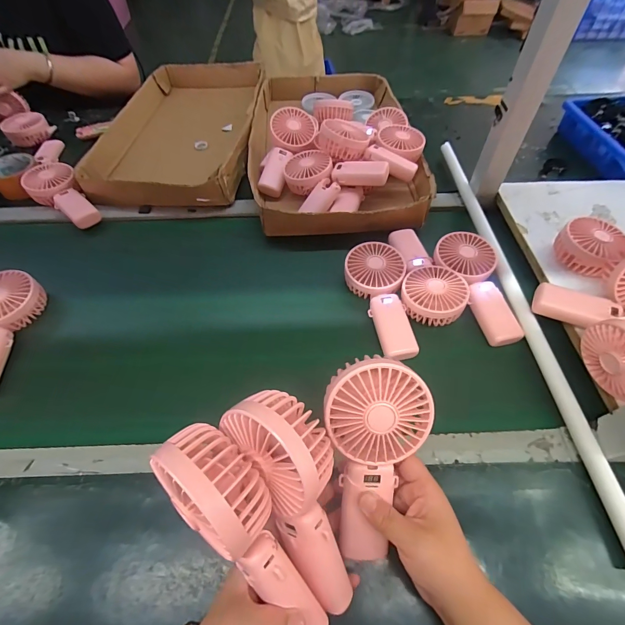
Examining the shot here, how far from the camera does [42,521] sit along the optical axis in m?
0.34

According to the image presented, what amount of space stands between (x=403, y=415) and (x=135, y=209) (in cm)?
60.5

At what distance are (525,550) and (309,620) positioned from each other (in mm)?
224

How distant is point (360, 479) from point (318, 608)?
95 mm

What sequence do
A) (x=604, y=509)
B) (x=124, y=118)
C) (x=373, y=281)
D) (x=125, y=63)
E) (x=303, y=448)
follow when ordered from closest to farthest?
(x=303, y=448) < (x=604, y=509) < (x=373, y=281) < (x=124, y=118) < (x=125, y=63)

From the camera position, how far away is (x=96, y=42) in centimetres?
84.0

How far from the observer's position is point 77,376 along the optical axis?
0.57 m

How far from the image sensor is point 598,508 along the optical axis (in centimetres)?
33.9

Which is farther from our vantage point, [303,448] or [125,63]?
[125,63]

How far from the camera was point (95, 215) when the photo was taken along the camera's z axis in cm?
60.6

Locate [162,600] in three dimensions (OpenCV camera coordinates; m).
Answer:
(-0.137, 0.263, 0.310)

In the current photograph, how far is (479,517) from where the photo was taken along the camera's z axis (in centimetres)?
34.2

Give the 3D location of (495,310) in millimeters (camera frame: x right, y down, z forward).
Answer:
(249, -3, 462)

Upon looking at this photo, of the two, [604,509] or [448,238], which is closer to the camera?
[604,509]

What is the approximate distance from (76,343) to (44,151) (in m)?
0.48

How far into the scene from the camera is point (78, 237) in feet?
2.01

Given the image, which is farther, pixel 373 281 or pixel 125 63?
pixel 125 63

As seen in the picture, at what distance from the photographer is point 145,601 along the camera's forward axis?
0.31 metres

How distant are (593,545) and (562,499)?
0.141 ft

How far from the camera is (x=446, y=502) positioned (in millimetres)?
285

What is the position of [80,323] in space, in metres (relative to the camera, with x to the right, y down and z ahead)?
(-0.380, 0.017, 0.558)

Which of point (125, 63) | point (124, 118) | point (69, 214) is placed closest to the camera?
point (69, 214)

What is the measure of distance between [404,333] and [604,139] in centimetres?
57.8
